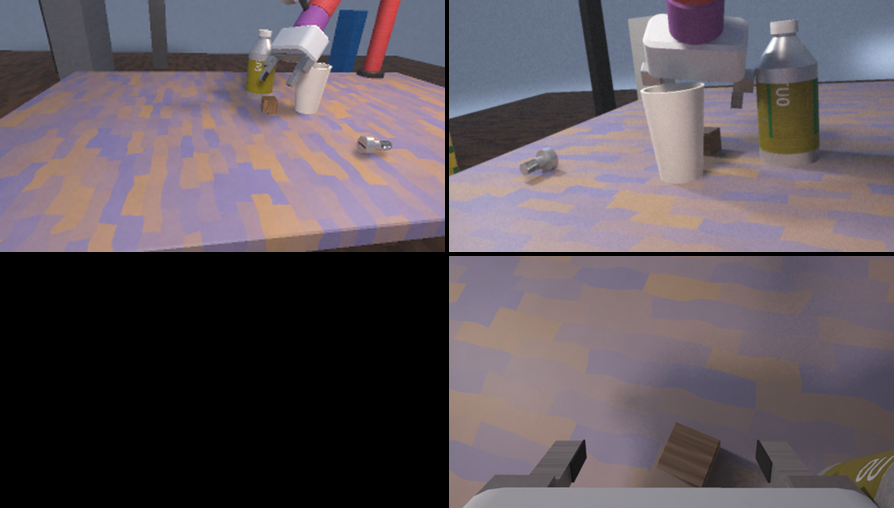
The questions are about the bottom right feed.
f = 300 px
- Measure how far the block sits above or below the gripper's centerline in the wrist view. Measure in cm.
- Target offset 2.1 cm down.
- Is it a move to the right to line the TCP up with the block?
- Yep
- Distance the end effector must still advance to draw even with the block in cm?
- Close to 2.9 cm.
